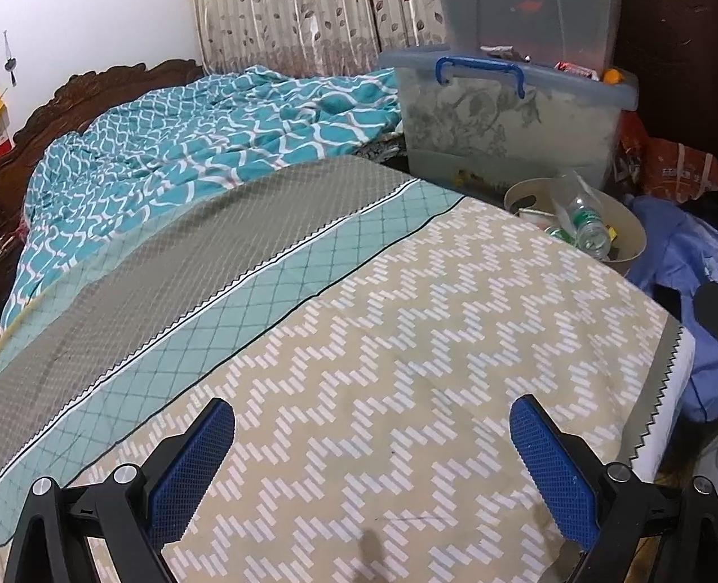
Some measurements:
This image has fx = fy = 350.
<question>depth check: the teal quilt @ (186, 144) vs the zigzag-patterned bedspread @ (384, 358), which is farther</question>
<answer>the teal quilt</answer>
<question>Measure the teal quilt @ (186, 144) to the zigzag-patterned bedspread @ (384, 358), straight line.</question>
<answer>99.0 cm</answer>
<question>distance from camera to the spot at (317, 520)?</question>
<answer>16.7 cm</answer>
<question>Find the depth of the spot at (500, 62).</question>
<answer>38.8 cm</answer>
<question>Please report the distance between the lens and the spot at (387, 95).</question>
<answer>78.1 cm</answer>
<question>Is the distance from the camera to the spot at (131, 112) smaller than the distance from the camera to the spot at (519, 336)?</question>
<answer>no</answer>
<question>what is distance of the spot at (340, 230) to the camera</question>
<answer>39.4 cm</answer>
